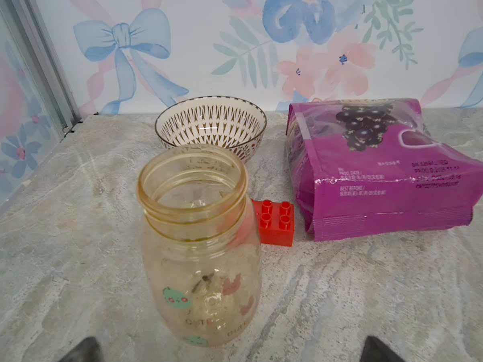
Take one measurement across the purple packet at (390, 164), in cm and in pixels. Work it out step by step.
Actual size ≈ 11.7 cm
Edge pixels: (385, 99), (396, 230)
Size in pixels = √((396 − 385)² + (230 − 99)²) = 131 px
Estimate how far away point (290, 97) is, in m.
0.450
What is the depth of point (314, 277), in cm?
21.3
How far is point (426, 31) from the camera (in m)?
0.390
